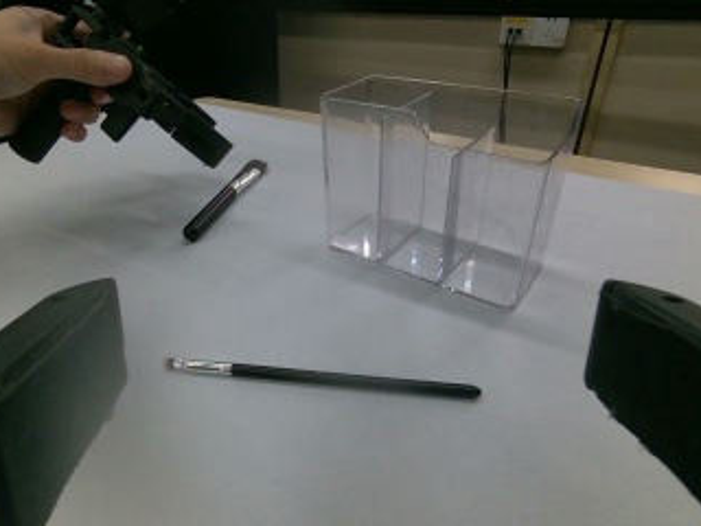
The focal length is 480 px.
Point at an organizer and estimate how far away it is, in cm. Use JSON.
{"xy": [445, 152], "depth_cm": 23.5}
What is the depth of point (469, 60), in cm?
140.0
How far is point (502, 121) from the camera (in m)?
0.268
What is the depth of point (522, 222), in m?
0.229
